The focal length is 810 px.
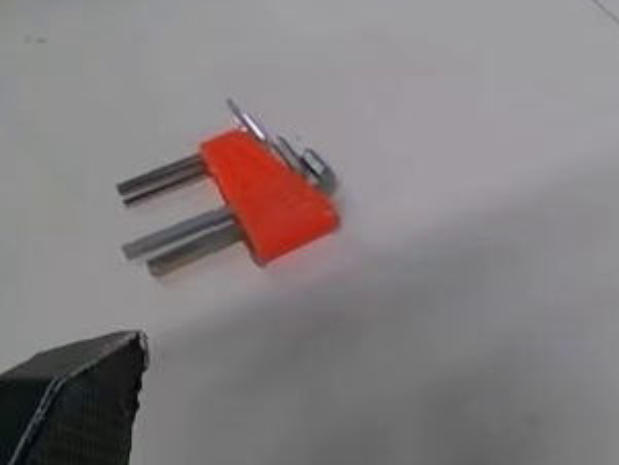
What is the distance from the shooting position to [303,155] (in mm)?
266

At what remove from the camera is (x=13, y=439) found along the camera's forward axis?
2.68 inches

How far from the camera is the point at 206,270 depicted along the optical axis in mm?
238

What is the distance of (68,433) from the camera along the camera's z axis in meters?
0.074

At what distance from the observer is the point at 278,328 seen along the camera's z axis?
8.98 inches

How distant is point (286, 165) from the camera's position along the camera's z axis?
0.254m

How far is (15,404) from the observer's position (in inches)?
2.87

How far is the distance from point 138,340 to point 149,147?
0.171 metres

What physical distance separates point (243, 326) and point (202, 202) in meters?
0.046

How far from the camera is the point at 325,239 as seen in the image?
0.250 m

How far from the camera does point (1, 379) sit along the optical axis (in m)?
0.079

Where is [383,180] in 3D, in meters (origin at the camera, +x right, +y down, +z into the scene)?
(0.024, -0.017, 0.267)

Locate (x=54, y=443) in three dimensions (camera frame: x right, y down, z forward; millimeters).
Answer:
(-22, 19, 71)

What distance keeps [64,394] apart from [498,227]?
0.668 feet

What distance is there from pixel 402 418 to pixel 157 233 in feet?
0.296

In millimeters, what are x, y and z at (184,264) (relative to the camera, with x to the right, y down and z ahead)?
(-36, 10, 238)
